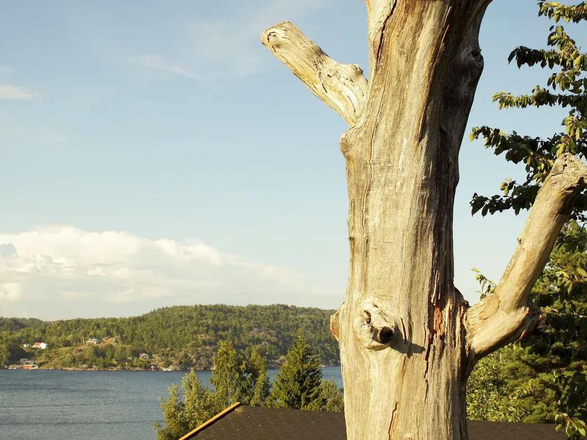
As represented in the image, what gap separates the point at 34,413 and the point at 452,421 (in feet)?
279

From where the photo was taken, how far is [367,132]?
3204 millimetres

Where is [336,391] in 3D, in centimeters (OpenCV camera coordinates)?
(323, 1285, 4579)

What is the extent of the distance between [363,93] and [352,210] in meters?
0.71

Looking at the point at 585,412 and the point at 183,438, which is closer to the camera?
the point at 585,412

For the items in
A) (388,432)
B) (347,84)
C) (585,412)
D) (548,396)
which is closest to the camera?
(388,432)

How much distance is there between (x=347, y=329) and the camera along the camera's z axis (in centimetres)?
324

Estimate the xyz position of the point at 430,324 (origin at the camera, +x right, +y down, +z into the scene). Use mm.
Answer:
(679, 518, 3040)

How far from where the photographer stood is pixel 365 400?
3031 mm

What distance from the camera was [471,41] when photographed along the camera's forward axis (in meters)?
3.50

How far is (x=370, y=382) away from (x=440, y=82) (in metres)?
1.56

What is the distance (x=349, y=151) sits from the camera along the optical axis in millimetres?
3279

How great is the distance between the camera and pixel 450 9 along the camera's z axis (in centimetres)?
299

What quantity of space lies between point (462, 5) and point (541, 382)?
81.7ft

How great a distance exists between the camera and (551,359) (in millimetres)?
22654

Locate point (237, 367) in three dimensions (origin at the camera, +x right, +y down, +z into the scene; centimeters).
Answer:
(-416, 1101, 4536)

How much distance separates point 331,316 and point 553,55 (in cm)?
494

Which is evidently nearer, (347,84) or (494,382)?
(347,84)

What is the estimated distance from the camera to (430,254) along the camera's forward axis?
309cm

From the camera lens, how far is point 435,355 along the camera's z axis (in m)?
2.99

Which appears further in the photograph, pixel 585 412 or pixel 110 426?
pixel 110 426

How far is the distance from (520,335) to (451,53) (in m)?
1.49

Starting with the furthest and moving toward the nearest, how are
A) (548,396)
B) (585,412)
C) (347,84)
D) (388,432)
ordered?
(548,396)
(585,412)
(347,84)
(388,432)
